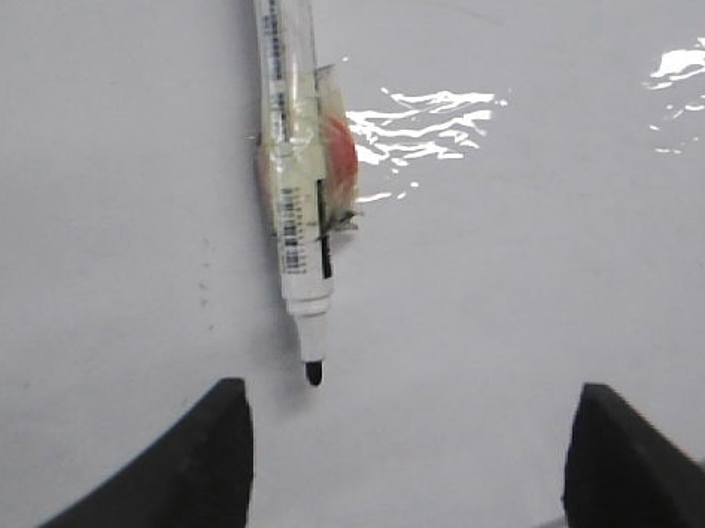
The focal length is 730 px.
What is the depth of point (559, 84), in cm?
24.5
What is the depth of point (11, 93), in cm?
20.4
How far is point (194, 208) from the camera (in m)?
0.22
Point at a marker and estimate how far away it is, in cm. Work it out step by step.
Position in the image: (291, 151)
Opposite edges: (260, 142), (319, 137)
Apparent size = √((319 - 260)² + (142 - 137)²) = 59 px
Physical size ≈ 1.7 cm
Distance = focal length × physical size / apparent size = 730 × 1.7 / 59 = 21.0 cm
